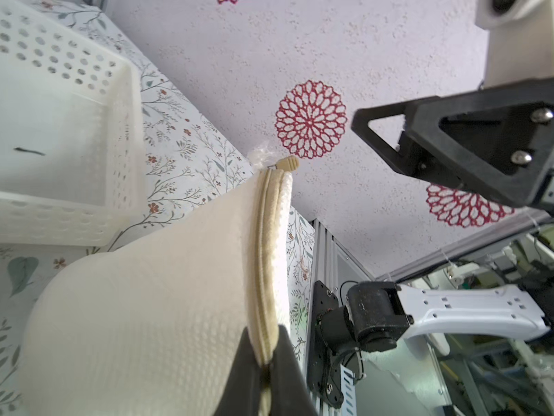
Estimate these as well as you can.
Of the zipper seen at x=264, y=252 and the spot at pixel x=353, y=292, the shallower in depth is the zipper seen at x=264, y=252.
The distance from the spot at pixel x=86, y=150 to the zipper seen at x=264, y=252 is 322 millimetres.
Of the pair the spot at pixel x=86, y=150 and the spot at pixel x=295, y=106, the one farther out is the spot at pixel x=295, y=106.
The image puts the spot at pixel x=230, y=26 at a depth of 494 millimetres.
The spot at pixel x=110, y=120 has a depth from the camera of 326 millimetres.
